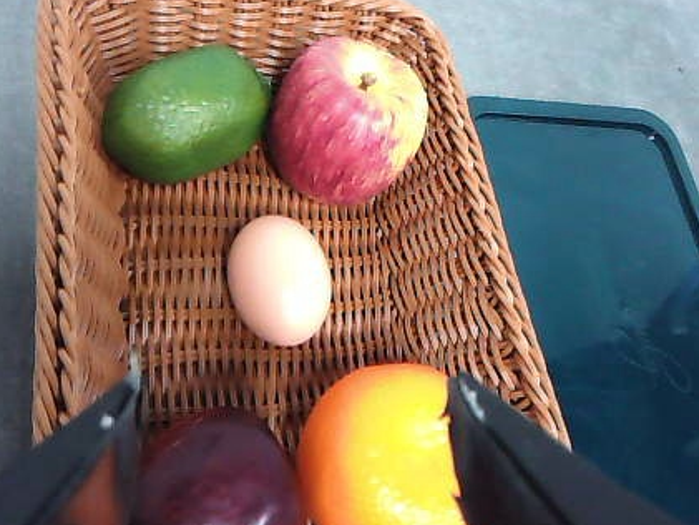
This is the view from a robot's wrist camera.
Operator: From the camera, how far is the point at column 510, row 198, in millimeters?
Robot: 437 mm
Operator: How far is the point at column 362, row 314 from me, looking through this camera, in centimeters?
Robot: 36.4 cm
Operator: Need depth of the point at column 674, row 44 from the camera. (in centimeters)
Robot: 56.3 cm
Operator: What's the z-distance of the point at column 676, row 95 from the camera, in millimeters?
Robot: 537 mm
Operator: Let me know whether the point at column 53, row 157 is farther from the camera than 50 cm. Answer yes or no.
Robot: No
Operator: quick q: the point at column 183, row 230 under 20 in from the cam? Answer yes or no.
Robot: Yes
